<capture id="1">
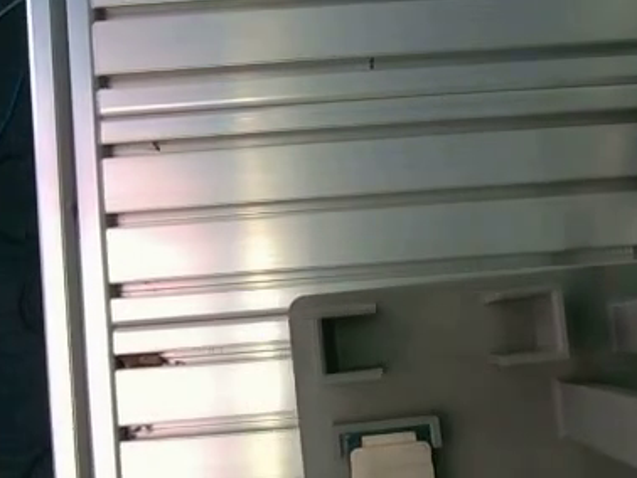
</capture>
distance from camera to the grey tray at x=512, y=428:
13.8 in
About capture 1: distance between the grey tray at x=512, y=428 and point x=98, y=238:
10.0 in
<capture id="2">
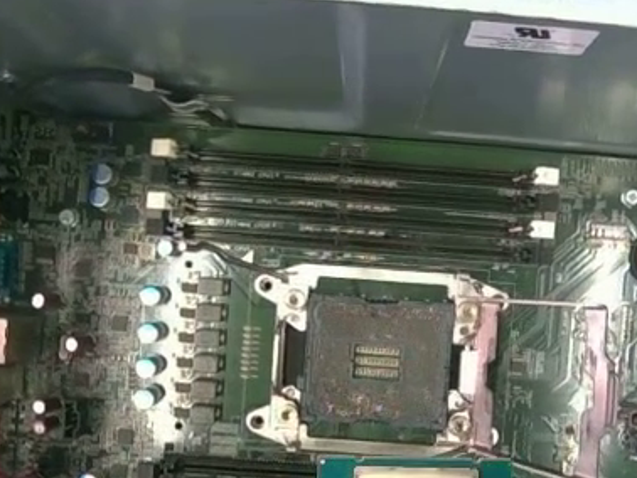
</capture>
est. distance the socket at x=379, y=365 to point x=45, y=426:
5.3 in
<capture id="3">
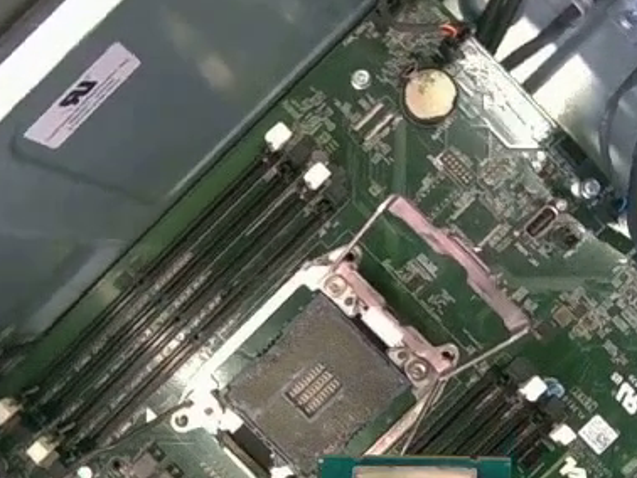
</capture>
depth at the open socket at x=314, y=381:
10.4 in
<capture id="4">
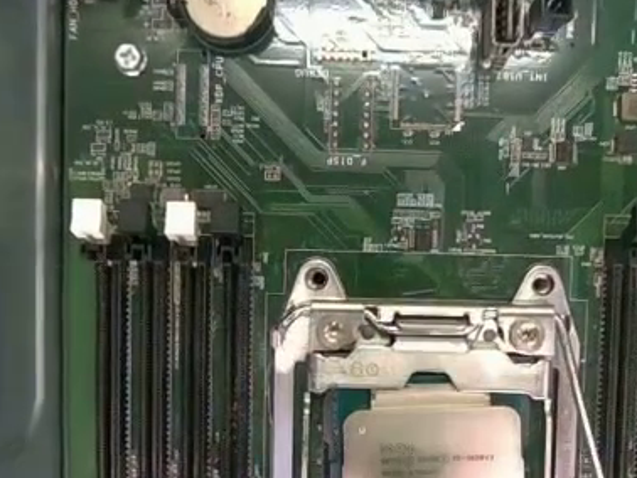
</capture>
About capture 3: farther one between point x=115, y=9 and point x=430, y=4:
point x=430, y=4
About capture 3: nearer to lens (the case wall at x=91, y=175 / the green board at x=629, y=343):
the case wall
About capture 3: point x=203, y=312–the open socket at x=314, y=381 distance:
2.1 in
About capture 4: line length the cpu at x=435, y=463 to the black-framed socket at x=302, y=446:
1.3 in
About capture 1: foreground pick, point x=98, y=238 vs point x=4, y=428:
point x=98, y=238
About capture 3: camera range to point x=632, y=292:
10.3 in
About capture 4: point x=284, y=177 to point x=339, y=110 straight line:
0.9 in
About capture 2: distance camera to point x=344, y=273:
10.8 in
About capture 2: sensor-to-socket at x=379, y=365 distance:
10.6 in
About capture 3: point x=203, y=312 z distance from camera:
10.7 in
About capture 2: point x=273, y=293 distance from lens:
10.8 in
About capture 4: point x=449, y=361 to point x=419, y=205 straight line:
1.5 in
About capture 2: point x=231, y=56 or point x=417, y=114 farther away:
point x=417, y=114
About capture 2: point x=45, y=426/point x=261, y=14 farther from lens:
point x=45, y=426
